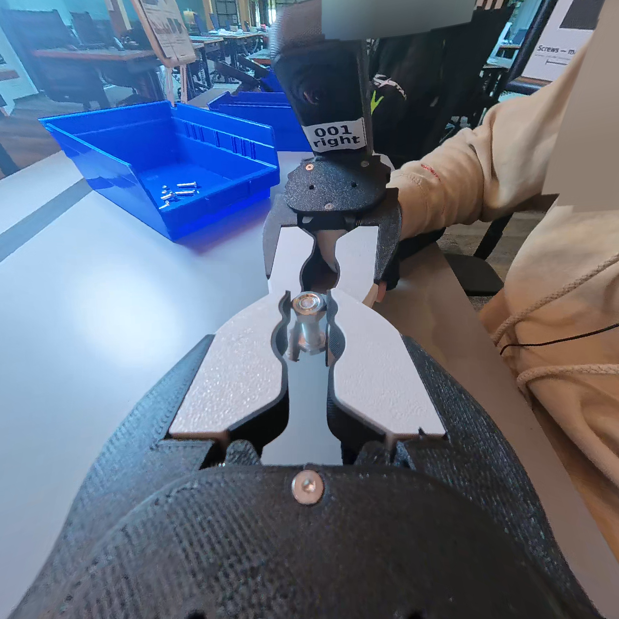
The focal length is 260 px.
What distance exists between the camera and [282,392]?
0.07 metres

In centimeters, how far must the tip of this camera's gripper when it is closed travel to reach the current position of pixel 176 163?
59.0

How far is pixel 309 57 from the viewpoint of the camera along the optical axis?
0.389ft

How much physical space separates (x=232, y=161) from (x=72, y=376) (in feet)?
1.37

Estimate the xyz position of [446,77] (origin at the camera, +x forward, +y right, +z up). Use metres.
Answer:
(0.808, 0.426, 0.723)

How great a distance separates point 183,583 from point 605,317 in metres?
0.28

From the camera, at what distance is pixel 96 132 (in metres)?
0.44

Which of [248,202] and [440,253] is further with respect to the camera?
[248,202]

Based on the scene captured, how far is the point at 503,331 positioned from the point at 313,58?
256 millimetres

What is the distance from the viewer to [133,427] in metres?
0.06

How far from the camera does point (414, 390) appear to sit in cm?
7.4

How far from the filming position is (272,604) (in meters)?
0.04

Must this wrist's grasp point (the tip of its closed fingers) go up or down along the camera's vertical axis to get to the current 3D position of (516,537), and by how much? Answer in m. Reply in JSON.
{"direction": "down", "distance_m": 0.050}

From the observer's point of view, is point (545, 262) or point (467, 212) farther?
point (467, 212)

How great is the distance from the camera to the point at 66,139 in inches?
14.12

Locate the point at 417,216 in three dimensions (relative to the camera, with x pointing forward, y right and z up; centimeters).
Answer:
(29.6, 12.3, 10.6)

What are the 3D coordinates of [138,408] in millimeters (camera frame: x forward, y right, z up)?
(68, -45, -26)

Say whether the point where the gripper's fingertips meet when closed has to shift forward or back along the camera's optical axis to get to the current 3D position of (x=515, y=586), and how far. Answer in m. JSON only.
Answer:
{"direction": "back", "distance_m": 0.105}

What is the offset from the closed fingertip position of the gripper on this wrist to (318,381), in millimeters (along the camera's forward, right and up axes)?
(78, 8, -70)

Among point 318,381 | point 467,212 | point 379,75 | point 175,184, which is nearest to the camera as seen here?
point 318,381

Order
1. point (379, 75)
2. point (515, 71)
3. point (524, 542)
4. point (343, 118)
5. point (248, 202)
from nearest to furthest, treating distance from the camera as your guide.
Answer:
1. point (524, 542)
2. point (343, 118)
3. point (248, 202)
4. point (515, 71)
5. point (379, 75)

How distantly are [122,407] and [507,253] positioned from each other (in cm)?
207.7

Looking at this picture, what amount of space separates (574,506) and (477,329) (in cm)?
14.3

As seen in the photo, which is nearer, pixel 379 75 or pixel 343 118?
pixel 343 118

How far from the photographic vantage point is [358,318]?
10.4 cm

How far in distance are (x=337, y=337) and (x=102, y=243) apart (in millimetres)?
398

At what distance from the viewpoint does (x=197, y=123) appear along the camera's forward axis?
48.7 cm
